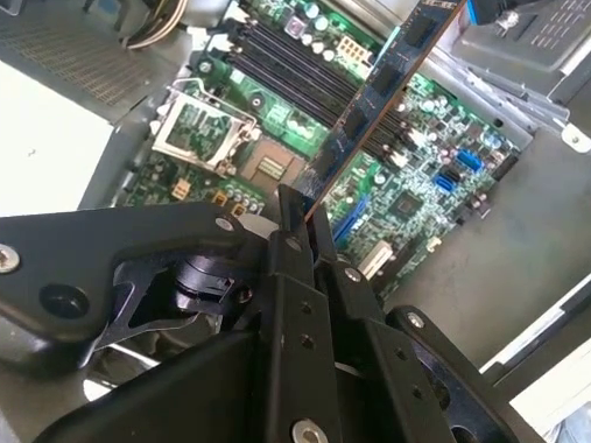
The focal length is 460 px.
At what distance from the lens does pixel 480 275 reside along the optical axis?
0.342m

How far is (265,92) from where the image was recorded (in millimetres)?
338

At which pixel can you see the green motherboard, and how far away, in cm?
[420,183], 37.5 cm

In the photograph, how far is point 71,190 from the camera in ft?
0.705

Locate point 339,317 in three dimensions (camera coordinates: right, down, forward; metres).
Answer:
(0.010, 0.022, 0.105)

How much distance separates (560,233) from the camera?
0.298m

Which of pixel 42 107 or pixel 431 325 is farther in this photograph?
pixel 42 107

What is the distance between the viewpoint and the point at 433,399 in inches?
3.23

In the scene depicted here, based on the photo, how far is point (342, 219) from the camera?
385 mm

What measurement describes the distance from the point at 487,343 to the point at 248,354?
266 millimetres

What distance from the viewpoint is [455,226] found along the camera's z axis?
39.3 centimetres

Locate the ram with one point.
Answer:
(385, 85)

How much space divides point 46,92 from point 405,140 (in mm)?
239

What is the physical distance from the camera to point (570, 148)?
327 mm

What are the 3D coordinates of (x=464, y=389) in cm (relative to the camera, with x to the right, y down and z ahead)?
(3.6, 3.6, 9.8)

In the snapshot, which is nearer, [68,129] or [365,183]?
[68,129]

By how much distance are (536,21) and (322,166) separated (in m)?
0.173

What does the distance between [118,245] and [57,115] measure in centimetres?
14.4

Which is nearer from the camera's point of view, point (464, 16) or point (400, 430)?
point (400, 430)
